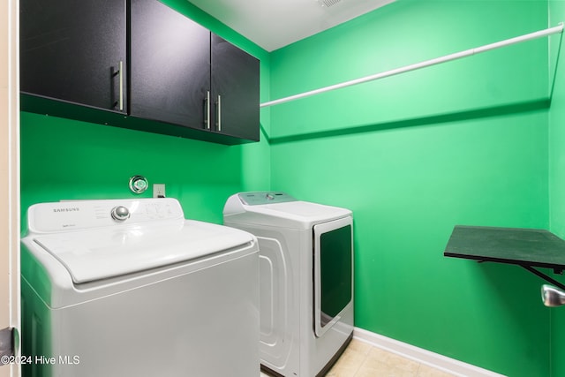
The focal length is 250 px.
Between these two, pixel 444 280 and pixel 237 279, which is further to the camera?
pixel 444 280

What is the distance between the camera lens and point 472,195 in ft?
5.25

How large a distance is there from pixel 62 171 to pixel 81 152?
14 centimetres

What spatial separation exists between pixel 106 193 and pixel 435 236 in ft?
6.91

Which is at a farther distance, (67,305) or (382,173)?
(382,173)

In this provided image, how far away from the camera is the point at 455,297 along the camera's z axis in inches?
65.4

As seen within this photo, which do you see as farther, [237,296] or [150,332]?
[237,296]

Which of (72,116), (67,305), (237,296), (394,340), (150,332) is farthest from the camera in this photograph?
(394,340)

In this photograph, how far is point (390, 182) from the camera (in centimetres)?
189

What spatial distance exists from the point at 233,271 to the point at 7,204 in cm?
69

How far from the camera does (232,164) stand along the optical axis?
7.19 feet

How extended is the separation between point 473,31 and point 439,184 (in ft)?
3.28

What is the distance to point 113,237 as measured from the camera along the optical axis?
102 cm

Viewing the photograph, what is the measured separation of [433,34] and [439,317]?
1.95 metres

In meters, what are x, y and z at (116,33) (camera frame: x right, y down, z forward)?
(-0.76, -0.71, 1.16)

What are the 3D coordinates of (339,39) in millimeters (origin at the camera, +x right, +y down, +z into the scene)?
(485, -1271, 2133)

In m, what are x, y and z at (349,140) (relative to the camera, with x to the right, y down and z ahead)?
(0.55, -0.40, 2.08)

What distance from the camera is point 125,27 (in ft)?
3.90

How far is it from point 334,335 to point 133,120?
183 cm

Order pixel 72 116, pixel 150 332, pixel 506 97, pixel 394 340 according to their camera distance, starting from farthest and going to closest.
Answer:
pixel 394 340, pixel 506 97, pixel 72 116, pixel 150 332

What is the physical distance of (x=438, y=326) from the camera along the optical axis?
172 centimetres

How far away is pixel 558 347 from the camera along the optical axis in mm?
1289

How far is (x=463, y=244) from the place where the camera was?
1128 mm
